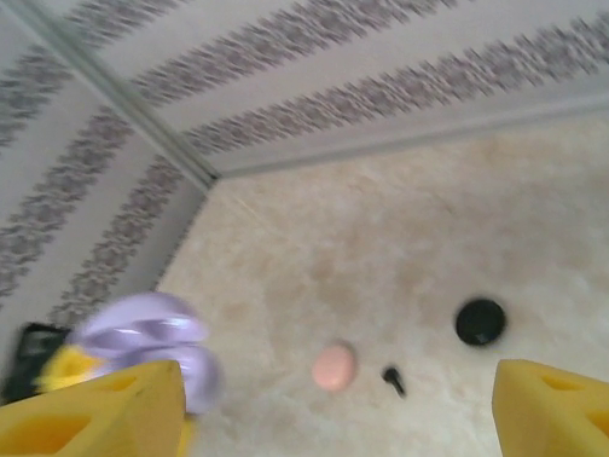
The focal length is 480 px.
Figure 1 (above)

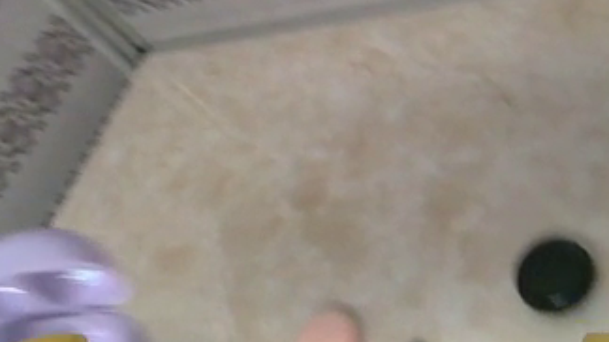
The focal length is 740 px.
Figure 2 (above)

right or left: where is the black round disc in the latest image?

right

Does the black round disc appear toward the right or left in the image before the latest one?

right

